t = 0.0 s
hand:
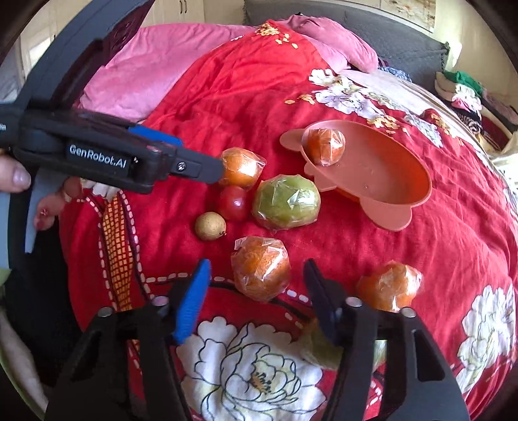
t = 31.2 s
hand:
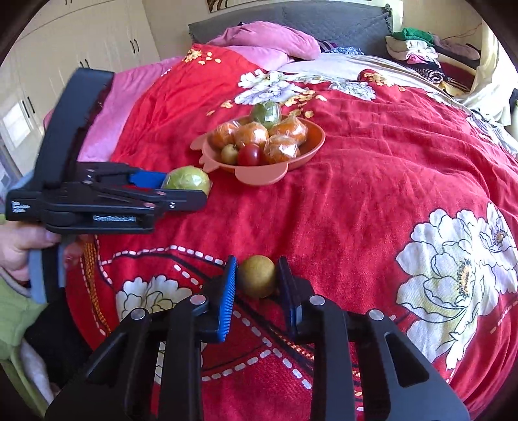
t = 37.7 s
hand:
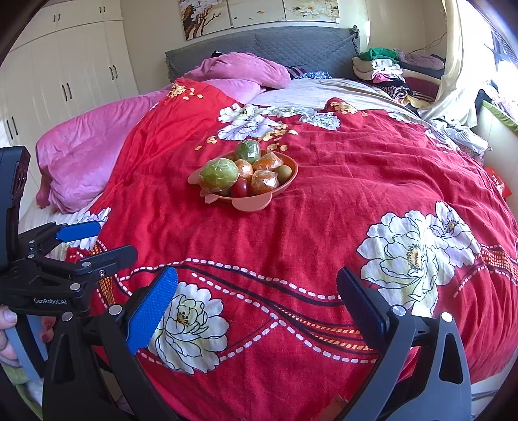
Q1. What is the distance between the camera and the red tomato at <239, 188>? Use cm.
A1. 25.7

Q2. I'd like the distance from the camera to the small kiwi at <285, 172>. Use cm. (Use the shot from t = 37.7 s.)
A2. 26.4

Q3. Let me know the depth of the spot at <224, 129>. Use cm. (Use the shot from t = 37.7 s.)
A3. 45.0

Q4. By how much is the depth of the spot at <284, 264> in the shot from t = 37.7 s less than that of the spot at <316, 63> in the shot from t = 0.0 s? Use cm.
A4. 20.7

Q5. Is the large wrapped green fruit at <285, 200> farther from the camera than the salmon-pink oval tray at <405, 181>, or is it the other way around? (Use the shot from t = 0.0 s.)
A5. salmon-pink oval tray

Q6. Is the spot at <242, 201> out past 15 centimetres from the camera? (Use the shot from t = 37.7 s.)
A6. yes

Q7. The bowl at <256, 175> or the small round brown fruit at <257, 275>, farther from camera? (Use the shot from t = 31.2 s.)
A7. bowl

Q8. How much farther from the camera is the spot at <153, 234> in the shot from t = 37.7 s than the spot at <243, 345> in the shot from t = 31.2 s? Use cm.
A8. 14.0

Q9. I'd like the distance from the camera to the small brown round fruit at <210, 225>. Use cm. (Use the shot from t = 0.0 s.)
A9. 14.4

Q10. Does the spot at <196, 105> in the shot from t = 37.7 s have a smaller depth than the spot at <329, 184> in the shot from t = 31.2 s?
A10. no

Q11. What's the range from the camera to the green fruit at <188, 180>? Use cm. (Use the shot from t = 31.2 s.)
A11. 17.6

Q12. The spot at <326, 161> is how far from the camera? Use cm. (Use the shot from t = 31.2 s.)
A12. 17.7

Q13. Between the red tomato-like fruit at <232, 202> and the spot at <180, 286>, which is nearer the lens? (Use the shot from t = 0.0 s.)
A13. spot at <180, 286>

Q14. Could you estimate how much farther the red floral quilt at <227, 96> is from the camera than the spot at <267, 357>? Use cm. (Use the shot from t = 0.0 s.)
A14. 21.5

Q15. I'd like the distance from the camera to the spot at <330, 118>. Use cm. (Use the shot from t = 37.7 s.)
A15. 43.3

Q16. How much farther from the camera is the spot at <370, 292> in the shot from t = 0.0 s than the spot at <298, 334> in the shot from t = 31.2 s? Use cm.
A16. 3.7

